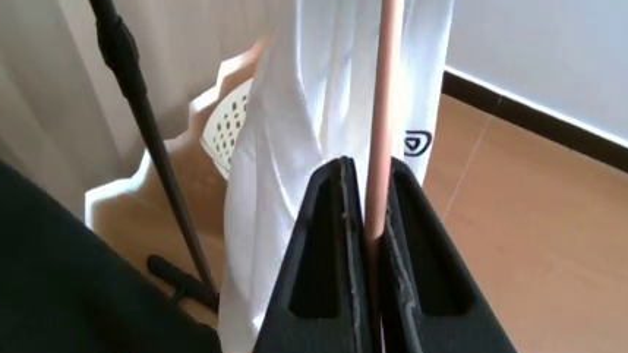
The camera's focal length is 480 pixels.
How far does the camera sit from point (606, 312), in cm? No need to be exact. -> Approx. 110 cm
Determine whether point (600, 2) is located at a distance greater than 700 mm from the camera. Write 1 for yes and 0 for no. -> 1
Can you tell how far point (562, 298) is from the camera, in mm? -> Approx. 1119 mm
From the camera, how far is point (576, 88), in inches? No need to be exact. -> Approx. 49 in
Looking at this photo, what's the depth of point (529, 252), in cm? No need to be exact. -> Approx. 119 cm
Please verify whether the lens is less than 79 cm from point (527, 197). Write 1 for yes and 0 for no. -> 0
